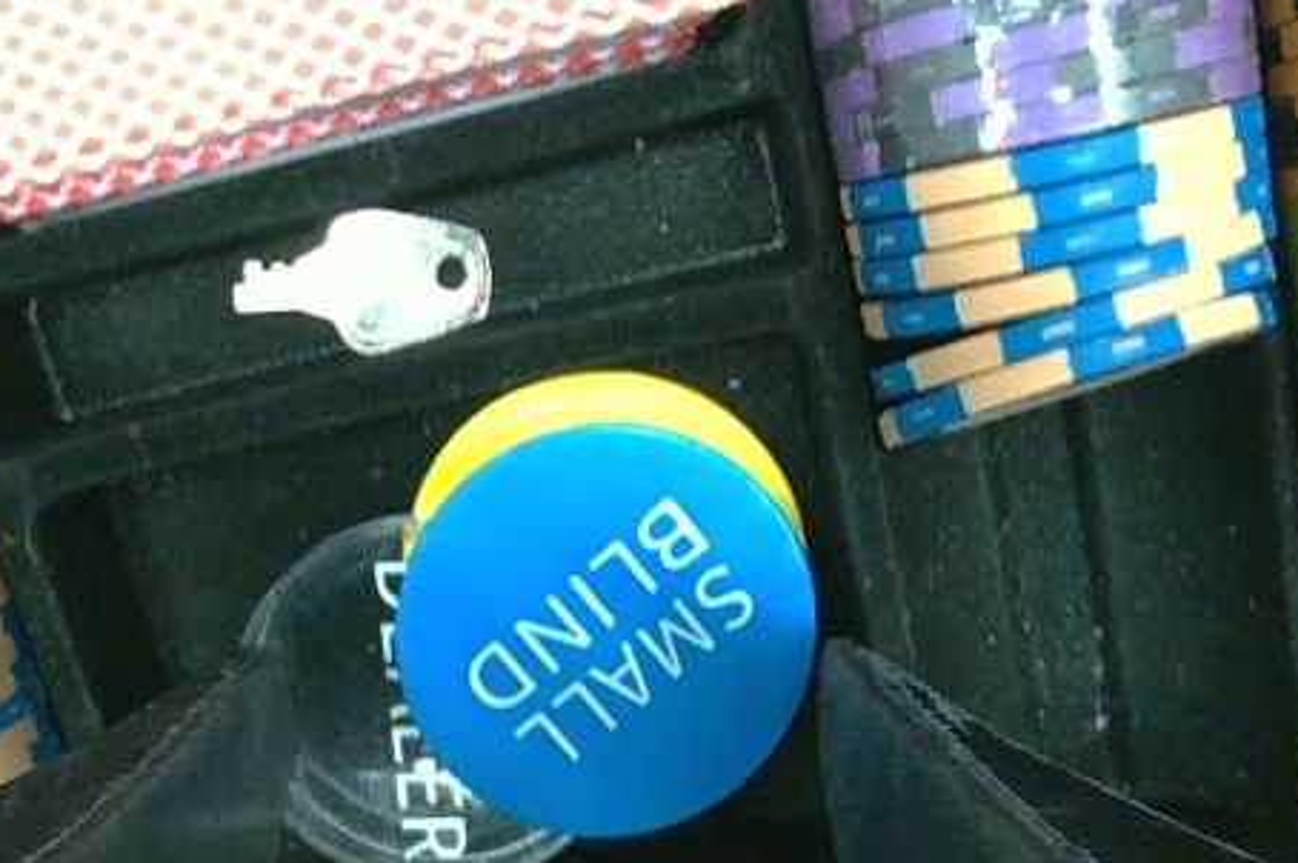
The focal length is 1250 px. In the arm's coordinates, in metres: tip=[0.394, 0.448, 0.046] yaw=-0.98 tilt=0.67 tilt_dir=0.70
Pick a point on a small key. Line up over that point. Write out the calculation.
Small key: at (373, 284)
Where the gripper would land: (547, 739)
Error right in the image: about -0.023 m
Error up in the image: about 0.054 m
Image right, in the arm's axes = (cos(yaw), sin(yaw)) = (cos(-0.98), sin(-0.98)) = (0.557, -0.830)
Image up, in the arm's axes = (-sin(yaw), cos(yaw)) = (0.830, 0.557)
Move = error right * image right + error up * image up = -0.023 * (0.557, -0.830) + 0.054 * (0.830, 0.557) = (0.032, 0.049) m
New position = tip + move = (0.394, 0.448) + (0.032, 0.049) = (0.426, 0.497) m
Length of the move = sqrt(0.032^2 + 0.049^2) = 0.059 m
Lined up already (within 0.02 m)? 0.059 >= 0.02, so no
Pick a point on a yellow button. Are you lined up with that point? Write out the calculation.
Yellow button: at (587, 410)
Where the gripper would land: (547, 739)
Error right in the image: about 0.004 m
Error up in the image: about 0.040 m
Image right, in the arm's axes = (cos(yaw), sin(yaw)) = (cos(-0.98), sin(-0.98)) = (0.557, -0.830)
Image up, in the arm's axes = (-sin(yaw), cos(yaw)) = (0.830, 0.557)
Move = error right * image right + error up * image up = 0.004 * (0.557, -0.830) + 0.040 * (0.830, 0.557) = (0.035, 0.019) m
New position = tip + move = (0.394, 0.448) + (0.035, 0.019) = (0.429, 0.467) m
Length of the move = sqrt(0.035^2 + 0.019^2) = 0.040 m
Lined up (within 0.02 m)? 0.040 >= 0.02, so no
